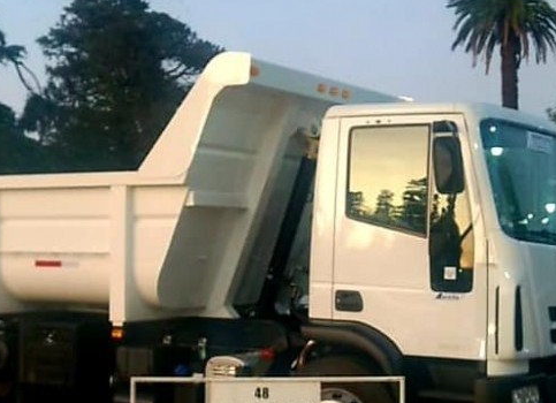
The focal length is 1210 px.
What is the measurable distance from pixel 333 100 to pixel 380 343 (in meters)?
2.22

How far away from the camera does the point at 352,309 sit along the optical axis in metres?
8.58

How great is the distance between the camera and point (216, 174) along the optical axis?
9.33m

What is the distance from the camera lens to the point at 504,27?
4039cm

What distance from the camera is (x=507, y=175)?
8.47 m

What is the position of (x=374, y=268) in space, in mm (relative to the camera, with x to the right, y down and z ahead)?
(676, 472, 8501)

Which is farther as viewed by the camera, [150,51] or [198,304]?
[150,51]

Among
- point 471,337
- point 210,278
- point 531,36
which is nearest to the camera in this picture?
point 471,337

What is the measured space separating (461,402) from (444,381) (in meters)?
0.18

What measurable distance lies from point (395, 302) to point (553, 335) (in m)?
1.12

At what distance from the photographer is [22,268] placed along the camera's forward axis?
10.1 meters

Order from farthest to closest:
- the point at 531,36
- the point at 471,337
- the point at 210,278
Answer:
1. the point at 531,36
2. the point at 210,278
3. the point at 471,337

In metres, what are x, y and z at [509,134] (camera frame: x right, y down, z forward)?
(1.64, -0.48, 8.67)

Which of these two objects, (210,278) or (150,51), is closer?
(210,278)

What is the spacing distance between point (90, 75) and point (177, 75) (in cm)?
375

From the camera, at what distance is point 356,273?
8564 millimetres

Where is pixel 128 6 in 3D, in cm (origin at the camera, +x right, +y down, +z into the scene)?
(-582, -760, 4682)

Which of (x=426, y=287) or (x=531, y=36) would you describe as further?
(x=531, y=36)

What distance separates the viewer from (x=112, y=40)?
43721 mm

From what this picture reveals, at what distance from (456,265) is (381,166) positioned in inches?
35.3

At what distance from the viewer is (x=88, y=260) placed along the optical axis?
967 cm

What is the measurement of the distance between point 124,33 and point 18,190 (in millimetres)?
34815

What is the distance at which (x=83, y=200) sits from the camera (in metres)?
9.68
